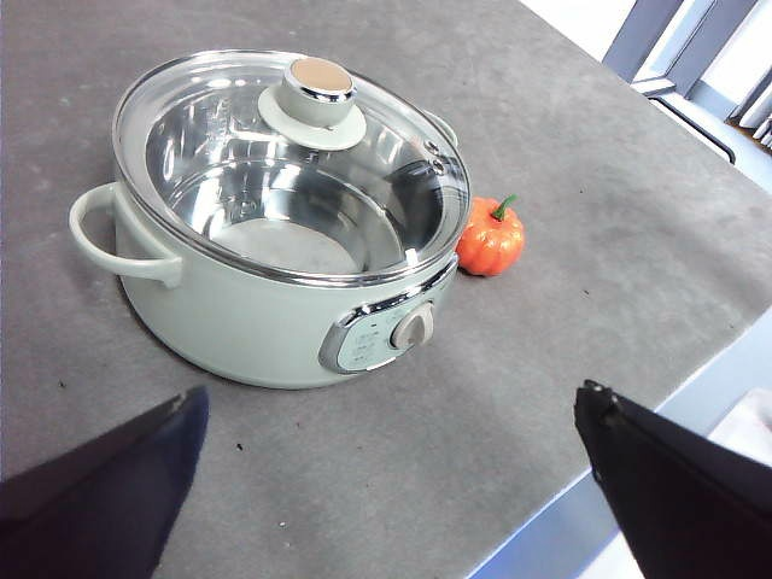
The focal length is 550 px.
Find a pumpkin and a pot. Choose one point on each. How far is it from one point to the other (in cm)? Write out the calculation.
Pumpkin: pixel (490, 238), depth: about 52.1 cm
Pot: pixel (241, 302), depth: about 32.0 cm
Gap in the image plane: about 18.9 cm
Depth gap = 52.1 - 32.0 = 20.1 cm
Distance = sqrt(gap in the image plane^2 + depth gap^2) = sqrt(18.9^2 + 20.1^2) = 27.6 cm
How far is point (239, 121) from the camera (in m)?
0.43
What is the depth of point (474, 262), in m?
0.53
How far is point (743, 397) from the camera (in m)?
0.56
